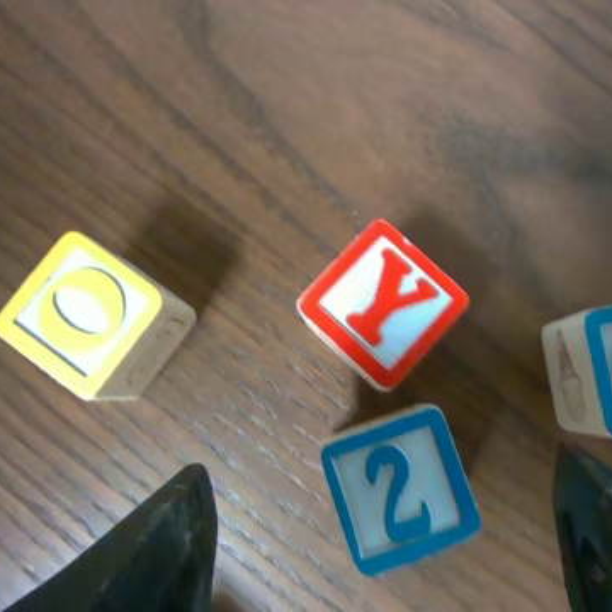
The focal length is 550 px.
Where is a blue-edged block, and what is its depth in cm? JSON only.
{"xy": [395, 470], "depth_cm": 12.1}
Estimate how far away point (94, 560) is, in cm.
6.5
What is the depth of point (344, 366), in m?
0.155
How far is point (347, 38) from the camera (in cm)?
17.2
